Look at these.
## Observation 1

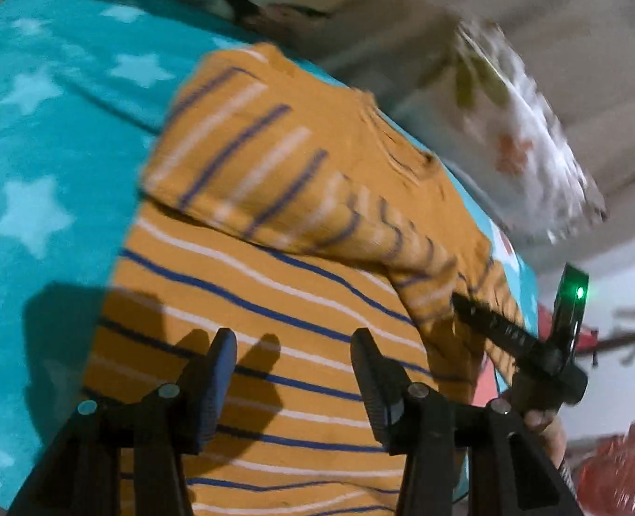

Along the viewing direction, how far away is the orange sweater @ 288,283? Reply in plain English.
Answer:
19.1 cm or so.
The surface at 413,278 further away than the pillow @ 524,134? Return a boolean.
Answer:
false
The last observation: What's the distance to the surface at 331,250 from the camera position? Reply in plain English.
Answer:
The surface at 331,250 sits about 20.5 cm away.
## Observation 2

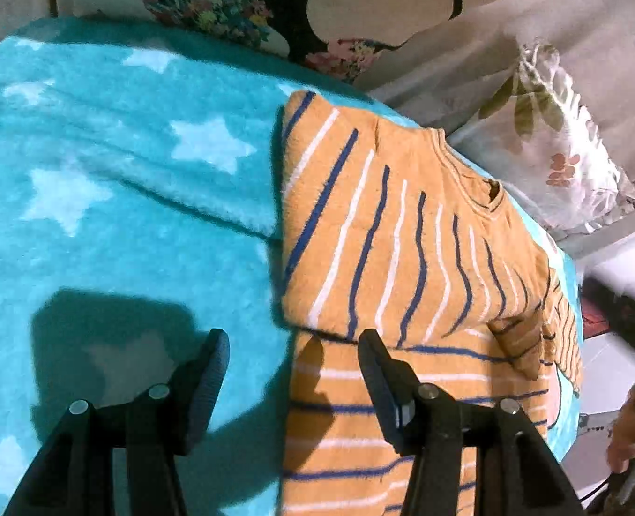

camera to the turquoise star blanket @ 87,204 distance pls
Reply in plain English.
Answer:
Estimated at 11.4 cm.
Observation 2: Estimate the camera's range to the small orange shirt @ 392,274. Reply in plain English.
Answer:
Depth: 17.1 cm.
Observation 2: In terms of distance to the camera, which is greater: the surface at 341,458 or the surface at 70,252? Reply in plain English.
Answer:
That's the surface at 341,458.
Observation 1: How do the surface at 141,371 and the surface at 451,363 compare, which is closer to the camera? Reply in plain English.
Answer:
The surface at 141,371 is the nearer one.
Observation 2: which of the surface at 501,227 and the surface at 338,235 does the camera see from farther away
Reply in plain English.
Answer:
The surface at 501,227, I'd say.
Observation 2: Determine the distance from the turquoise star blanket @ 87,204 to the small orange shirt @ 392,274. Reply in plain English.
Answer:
I get 17.9 cm.
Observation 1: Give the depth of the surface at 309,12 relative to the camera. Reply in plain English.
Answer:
The depth is 22.4 cm.
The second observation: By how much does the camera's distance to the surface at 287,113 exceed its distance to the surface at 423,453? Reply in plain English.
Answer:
12.8 cm more distance.
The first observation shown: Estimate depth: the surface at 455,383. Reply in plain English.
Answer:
Roughly 27.2 cm.
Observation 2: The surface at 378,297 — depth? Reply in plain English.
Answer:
I'd say 16.1 cm.
